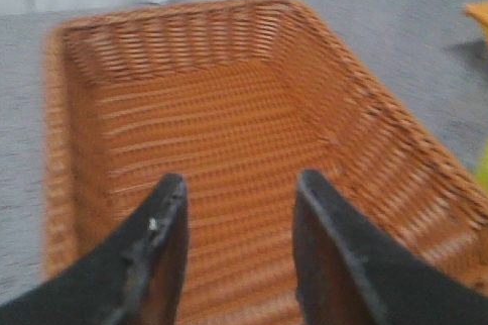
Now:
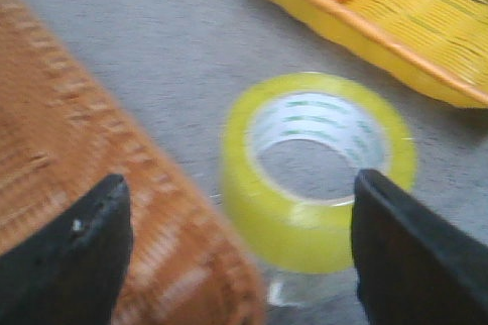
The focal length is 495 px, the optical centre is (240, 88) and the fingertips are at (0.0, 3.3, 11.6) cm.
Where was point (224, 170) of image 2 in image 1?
[486, 180]
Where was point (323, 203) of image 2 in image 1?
out of view
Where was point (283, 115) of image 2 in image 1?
out of view
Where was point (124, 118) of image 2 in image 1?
[412, 117]
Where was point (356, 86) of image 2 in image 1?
out of view
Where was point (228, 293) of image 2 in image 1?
out of view
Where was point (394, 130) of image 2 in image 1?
out of view
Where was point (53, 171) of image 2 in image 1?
[334, 151]
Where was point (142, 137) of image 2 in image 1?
[426, 132]
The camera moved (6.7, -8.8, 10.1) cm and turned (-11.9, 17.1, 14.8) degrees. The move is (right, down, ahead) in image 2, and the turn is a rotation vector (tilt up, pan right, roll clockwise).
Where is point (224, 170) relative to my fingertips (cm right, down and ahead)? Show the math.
In image 1: (486, 180)
Lens distortion: small
Without the rotation = (486, 180) rotated by (11.9, -17.1, -14.8) degrees = (322, 32)
Shift in y = 32 − 170 = -138 px
Pixels from centre = 32 − 88 = -56 px
Depth = (focal length × move down − pixels from centre × move ahead) / shift = (495 × (-8.8) − (-56) × 10.1) / (-138) = (-4356 − (-565.6)) / (-138) = -3790.4 / (-138) = 27.5 cm
Right of the camera = (x − centre x) × depth / focal length = (224 − 240) × 27.5 / 495 = -0.9 cm
Down from the camera = (y − centre y) × depth / focal length = (170 − 88) × 27.5 / 495 = 4.6 cm
From the fingertips = (right, down, depth) − fingertips = (-0.9, 4.6, 27.5) − (0.0, 3.3, 11.6) = (-0.9, 1.3, 15.9) cm
Would closing now pinch that exact spot? no
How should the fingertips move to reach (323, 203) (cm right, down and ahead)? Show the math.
In image 1: out of view, so can't triangulate
Depth ≈ 25.5 cm
Right of the camera = (x − centre x) × depth / focal length = (323 − 240) × 25.5 / 495 = 4.3 cm
Down from the camera = (y − centre y) × depth / focal length = (203 − 88) × 25.5 / 495 = 5.9 cm
From the fingertips = (right, down, depth) − fingertips = (4.3, 5.9, 25.5) − (0.0, 3.3, 11.6) = (4.3, 2.6, 13.9) cm
Would closing now pinch that exact spot? no
